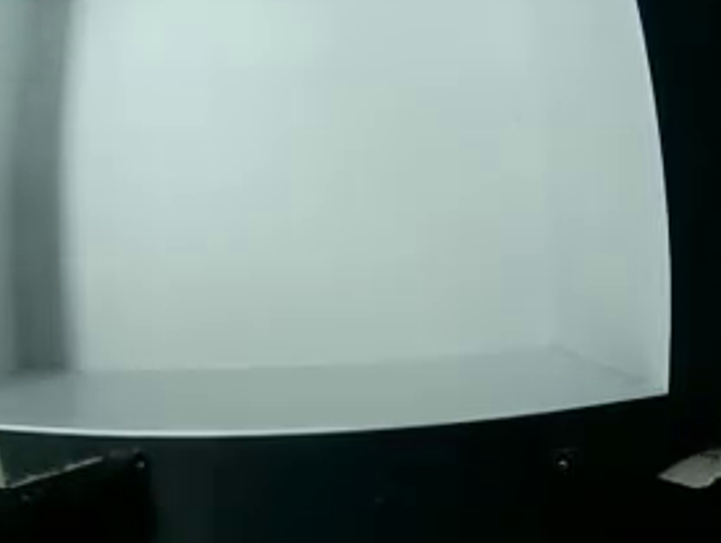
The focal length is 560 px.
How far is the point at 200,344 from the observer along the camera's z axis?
1.124 ft

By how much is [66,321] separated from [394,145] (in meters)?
0.249

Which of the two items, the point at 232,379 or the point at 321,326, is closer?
the point at 232,379

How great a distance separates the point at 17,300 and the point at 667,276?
39.4 centimetres

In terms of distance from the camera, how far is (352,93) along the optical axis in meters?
0.342

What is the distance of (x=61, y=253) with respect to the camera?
0.339 m

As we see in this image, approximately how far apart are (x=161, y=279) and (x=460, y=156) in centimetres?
20.7

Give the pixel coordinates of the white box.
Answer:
(284,127)

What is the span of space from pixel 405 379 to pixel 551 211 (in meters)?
0.144

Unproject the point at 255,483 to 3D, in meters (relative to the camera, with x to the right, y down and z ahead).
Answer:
(-0.069, 0.141, 0.345)

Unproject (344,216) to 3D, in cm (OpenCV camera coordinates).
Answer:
(-1.0, -3.4, 34.3)

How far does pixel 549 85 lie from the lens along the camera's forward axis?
1.051 feet

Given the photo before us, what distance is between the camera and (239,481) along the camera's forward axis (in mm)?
345

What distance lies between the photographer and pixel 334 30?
340 millimetres

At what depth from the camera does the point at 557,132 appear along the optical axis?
31.8 centimetres

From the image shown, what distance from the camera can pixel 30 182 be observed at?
1.107 ft

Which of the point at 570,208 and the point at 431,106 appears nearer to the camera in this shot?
the point at 570,208
